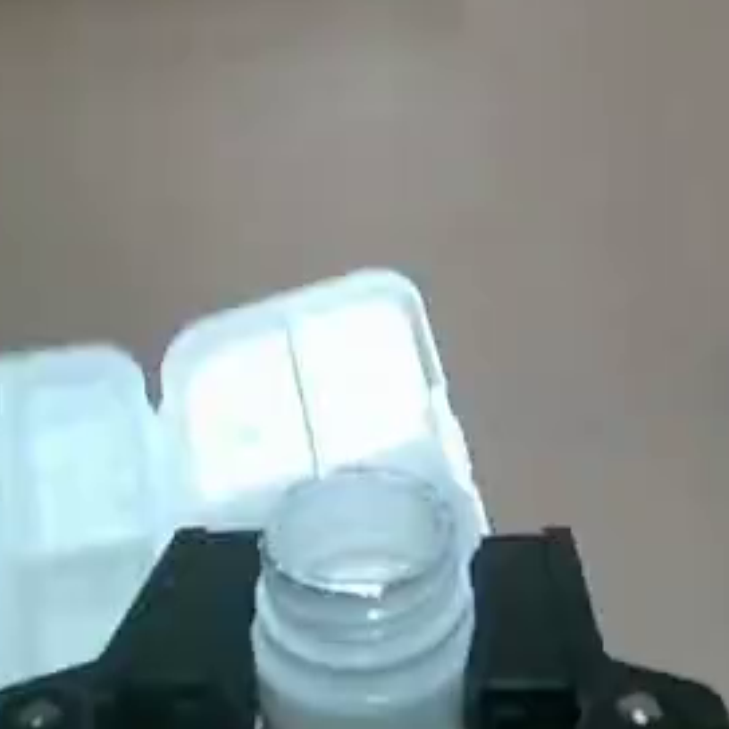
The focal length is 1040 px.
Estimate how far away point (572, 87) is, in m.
0.352
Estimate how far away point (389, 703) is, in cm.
11.6
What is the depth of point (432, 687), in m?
0.118
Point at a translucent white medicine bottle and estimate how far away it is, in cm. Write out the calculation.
Pixel: (363, 617)
Edges: (259, 680), (463, 674)
Apparent size = √((463 - 259)² + (680 - 674)²) = 204 px
True size ≈ 2.3 cm
Depth = focal length × true size / apparent size = 1040 × 2.3 / 204 = 11.7 cm
